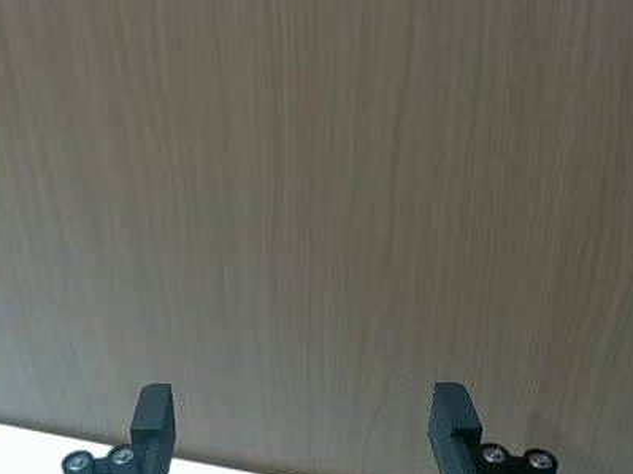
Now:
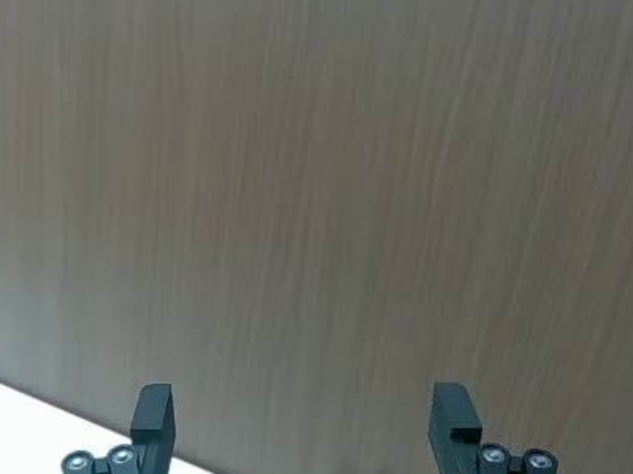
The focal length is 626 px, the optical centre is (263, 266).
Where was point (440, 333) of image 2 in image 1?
[222, 258]
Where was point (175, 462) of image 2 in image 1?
[10, 430]
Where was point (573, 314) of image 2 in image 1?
[352, 214]
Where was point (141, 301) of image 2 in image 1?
out of view
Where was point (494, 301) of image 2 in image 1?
[267, 214]
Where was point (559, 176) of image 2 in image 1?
[297, 57]
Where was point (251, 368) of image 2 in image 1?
[48, 326]
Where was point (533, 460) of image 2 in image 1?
on the gripper
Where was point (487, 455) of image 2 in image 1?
on the gripper
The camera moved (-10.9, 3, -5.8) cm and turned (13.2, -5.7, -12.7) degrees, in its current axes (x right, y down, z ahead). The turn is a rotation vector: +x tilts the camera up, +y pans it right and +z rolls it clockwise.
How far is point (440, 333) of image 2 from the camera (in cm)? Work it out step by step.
Match in image 1: (222, 258)
Lens distortion: small
Corrected for the turn = (222, 258) rotated by (-13.2, 5.7, 12.7) degrees = (270, 401)
Shift in x = 270 - 440 = -170 px
Pixels from centre = 270 - 263 = 7 px
Depth = (focal length * move right - pixels from centre * move ahead) / shift = (626 * (-10.9) - 7 * (-5.8)) / (-170) = (-6823.4 - (-40.6)) / (-170) = -6782.8 / (-170) = 39.9 cm
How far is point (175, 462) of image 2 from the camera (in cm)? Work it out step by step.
Match in image 1: (10, 430)
Lens distortion: small
Corrected for the turn = (10, 430) rotated by (-13.2, 5.7, 12.7) degrees = (16, 528)
Shift in x = 16 - 175 = -159 px
Pixels from centre = 16 - 263 = -247 px
Depth = (focal length * move right - pixels from centre * move ahead) / shift = (626 * (-10.9) - (-247) * (-5.8)) / (-159) = (-6823.4 - 1432.6) / (-159) = -8256 / (-159) = 51.9 cm
